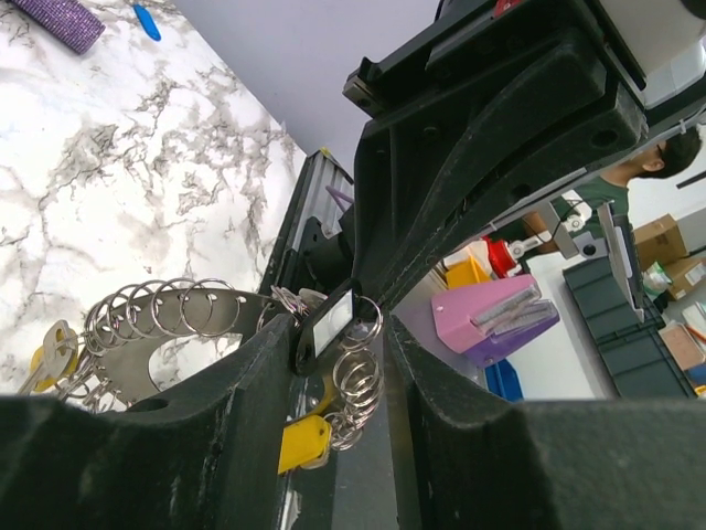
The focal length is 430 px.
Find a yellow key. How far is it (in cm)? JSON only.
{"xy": [307, 436], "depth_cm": 21.8}
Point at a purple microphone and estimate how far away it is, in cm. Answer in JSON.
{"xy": [64, 19], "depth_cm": 38.4}
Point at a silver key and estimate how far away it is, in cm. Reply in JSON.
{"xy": [60, 345], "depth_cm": 19.2}
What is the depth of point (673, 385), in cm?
196.0
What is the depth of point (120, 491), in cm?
4.7
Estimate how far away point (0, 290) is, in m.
0.269
